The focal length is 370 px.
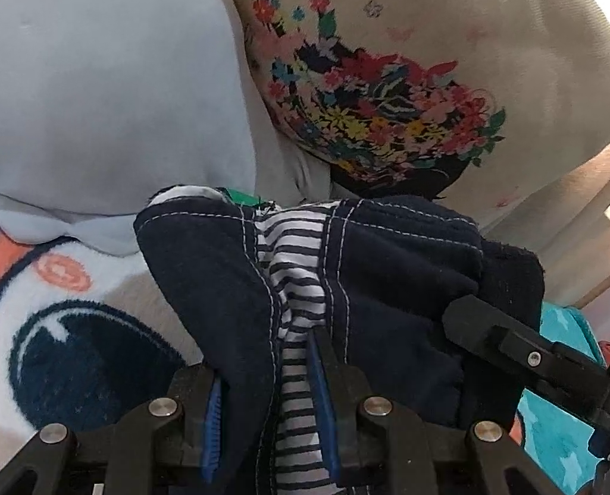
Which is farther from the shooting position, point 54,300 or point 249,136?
point 249,136

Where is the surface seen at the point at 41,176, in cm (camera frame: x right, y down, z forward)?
(-14.1, -3.8, 15.7)

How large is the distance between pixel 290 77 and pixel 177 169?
0.293ft

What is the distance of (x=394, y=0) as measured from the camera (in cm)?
15.3

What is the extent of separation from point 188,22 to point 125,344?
0.555 ft

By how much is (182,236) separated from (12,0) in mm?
140

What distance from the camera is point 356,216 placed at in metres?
0.13

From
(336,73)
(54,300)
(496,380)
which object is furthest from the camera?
(336,73)

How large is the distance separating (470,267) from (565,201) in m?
0.38

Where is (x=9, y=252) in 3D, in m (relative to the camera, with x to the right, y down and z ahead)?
(-0.169, 0.004, 0.160)

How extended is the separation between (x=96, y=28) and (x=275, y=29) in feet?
0.34

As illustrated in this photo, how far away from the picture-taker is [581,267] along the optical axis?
528 millimetres

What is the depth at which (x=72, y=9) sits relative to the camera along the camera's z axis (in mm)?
112

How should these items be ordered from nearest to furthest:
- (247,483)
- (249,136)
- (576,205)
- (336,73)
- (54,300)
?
(247,483) → (54,300) → (336,73) → (249,136) → (576,205)

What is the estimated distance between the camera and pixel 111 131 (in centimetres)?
15.6

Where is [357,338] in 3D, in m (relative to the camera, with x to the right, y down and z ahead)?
(0.018, 0.030, 0.118)

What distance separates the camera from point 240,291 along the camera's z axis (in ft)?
0.36

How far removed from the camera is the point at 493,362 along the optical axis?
0.11 meters

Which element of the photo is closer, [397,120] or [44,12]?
[44,12]

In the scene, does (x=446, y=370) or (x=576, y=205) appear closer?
(x=446, y=370)

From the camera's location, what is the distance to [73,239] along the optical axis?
0.19 m

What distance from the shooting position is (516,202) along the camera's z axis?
0.30 m

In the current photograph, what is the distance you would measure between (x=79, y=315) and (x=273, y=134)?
6.67 inches
